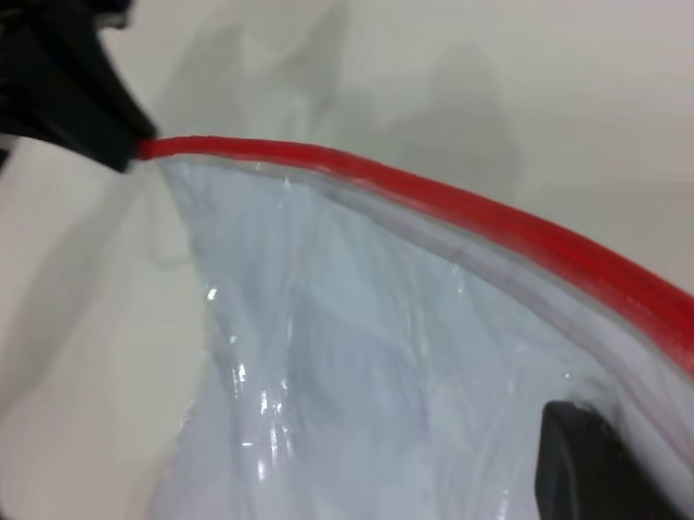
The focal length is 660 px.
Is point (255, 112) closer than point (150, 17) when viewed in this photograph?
Yes

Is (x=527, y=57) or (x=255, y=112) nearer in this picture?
(x=527, y=57)

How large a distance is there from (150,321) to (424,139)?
230mm

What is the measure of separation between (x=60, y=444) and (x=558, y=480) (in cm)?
44.5

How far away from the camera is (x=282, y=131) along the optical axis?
40.4cm

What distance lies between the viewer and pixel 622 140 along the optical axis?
25.1cm

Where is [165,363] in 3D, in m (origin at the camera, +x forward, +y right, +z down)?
(0.415, -0.110, 0.061)

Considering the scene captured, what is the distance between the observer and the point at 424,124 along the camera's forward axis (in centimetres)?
32.2

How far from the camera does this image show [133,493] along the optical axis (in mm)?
393

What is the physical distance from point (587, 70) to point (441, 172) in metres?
0.073

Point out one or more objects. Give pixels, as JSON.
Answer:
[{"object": "zipper", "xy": [457, 206]}, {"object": "bag", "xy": [380, 379]}]

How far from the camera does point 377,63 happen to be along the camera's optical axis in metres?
0.361

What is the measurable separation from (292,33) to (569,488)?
38.9 cm

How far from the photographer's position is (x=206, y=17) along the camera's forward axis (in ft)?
1.694

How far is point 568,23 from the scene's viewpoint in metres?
0.285

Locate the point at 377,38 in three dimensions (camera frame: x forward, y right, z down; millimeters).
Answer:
(368, 20, -127)

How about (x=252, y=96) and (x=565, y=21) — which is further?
(x=252, y=96)

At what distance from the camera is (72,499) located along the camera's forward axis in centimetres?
43.2
